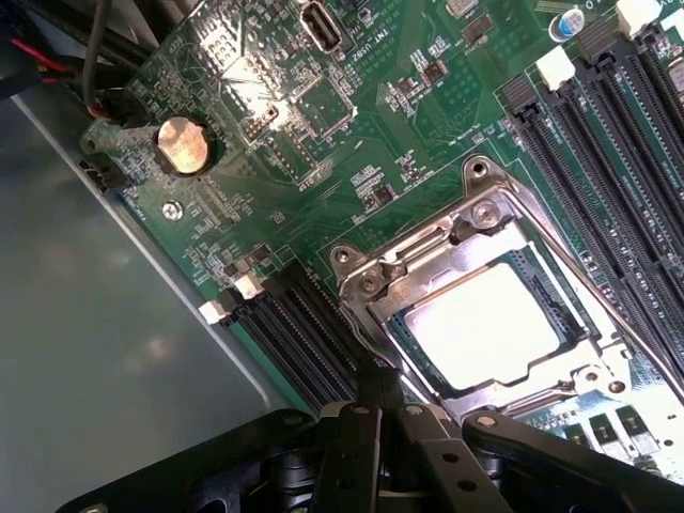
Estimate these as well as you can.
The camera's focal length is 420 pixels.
Tell which is farther away: the surface at (x=354, y=270) or the surface at (x=414, y=95). The surface at (x=354, y=270).
How far off is the surface at (x=389, y=68) from the surface at (x=414, y=95) in centimeters? 1.1cm.
does the surface at (x=58, y=205) sit further than 7cm away from the lens Yes.
How far is the surface at (x=472, y=146) from me, looking through this camera in centimeters? 13.2cm.
Estimate the distance from the camera to the surface at (x=389, y=68). Answer in centimeters. 12.9cm.
Estimate the true distance between the surface at (x=529, y=77) and the surface at (x=472, y=146). Answer in centimeters. 2.4cm.
please estimate depth for the surface at (x=529, y=77)
Answer in centimeters. 12.1cm.
